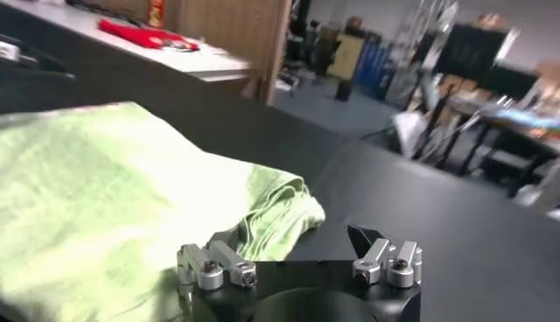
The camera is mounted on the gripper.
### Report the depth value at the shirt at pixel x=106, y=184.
22.5 cm.

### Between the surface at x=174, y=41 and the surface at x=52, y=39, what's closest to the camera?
The surface at x=52, y=39.

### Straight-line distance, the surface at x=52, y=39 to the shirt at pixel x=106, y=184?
66.7 cm.

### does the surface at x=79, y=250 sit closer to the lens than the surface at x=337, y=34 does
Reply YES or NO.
YES.

